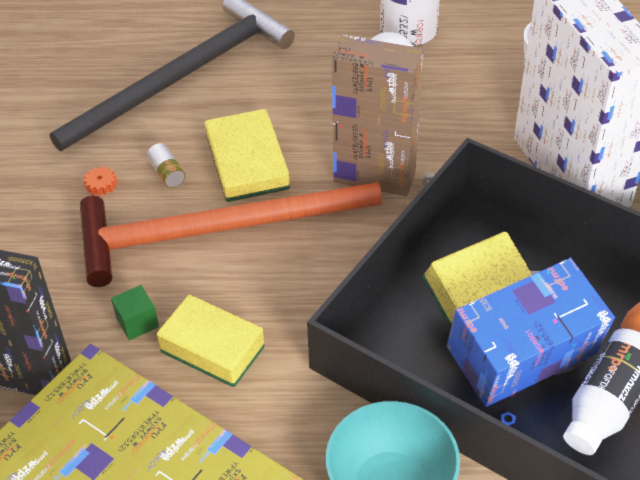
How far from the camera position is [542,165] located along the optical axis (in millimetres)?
1257

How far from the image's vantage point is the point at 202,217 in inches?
47.42

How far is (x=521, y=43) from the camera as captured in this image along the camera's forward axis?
142.8 centimetres

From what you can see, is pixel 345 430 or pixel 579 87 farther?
pixel 579 87

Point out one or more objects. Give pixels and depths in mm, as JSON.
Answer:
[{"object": "box", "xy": [375, 113], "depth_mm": 1174}, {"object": "bottle", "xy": [606, 393], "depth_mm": 979}]

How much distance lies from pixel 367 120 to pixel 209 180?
20.7 cm

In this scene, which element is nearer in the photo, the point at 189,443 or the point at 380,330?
the point at 189,443

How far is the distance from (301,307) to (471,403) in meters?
0.204

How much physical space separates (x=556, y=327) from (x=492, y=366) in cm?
7.2

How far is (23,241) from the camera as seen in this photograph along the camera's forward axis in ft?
4.005

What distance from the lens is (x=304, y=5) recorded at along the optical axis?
1.490 metres

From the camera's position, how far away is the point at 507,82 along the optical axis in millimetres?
1378

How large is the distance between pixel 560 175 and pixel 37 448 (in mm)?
617

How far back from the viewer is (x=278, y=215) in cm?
121.5

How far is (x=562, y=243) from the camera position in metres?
1.199

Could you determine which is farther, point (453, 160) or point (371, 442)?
point (453, 160)

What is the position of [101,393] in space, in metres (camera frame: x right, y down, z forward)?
(-0.199, 0.140, 1.019)

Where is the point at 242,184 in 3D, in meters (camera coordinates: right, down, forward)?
(-0.086, -0.061, 1.238)
